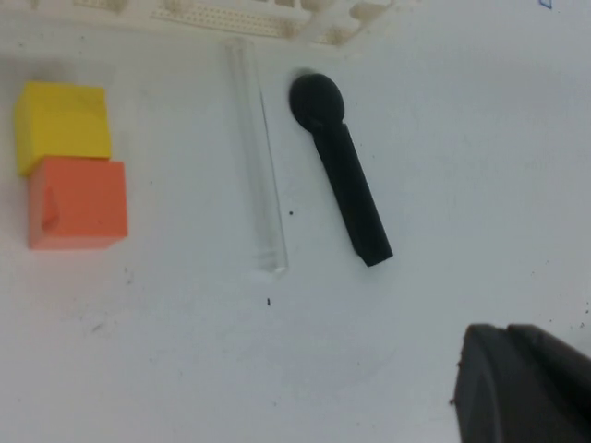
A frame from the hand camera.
### distance from the point at (140, 246) to the point at (480, 234)? Answer in inches.
The distance from the point at (140, 246) to the point at (480, 234) is 9.7 inches.

### Is it the case that the point at (140, 246) is closer to the camera than the point at (382, 198)? Write 1 for yes and 0 for no.
1

### Which has the lower depth value, the point at (413, 41) or the point at (101, 367)?
Between the point at (101, 367) and the point at (413, 41), the nearer to the camera turns out to be the point at (101, 367).

### Please report the distance between the lens and the point at (414, 87). Answer in inches.
The camera's distance to the point at (414, 87) comes out to 16.2 inches.

### Answer this for the image: the point at (258, 408) closer to the camera than the point at (480, 234)? Write 1 for yes and 0 for no.
1

